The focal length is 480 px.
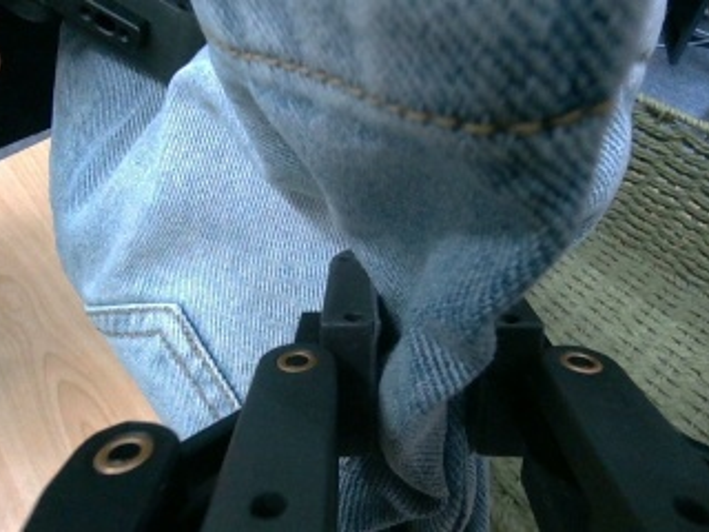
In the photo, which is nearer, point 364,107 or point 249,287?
point 364,107

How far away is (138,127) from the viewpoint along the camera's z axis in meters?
0.147

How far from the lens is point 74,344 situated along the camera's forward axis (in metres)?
0.352

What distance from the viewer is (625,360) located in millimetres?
315

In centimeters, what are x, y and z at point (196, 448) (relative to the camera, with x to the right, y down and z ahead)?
(-2.1, 2.4, 6.5)

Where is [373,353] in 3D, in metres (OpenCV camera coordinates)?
(0.003, 0.014, 0.079)

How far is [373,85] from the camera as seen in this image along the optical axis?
6.2cm

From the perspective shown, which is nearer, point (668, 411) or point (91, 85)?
point (91, 85)

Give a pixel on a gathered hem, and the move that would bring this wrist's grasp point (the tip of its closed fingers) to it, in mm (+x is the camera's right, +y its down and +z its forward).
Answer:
[426,366], offset (0, 9, -41)

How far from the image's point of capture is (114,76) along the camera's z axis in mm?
139

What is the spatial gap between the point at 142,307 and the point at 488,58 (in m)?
0.130

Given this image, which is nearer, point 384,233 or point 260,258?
point 384,233

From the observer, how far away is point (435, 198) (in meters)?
0.067

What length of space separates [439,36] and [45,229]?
465 mm

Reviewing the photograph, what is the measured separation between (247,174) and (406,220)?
0.213 ft

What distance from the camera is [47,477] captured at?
0.296 metres

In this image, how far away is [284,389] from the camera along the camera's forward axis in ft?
0.221

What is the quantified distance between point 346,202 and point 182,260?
7.9 cm
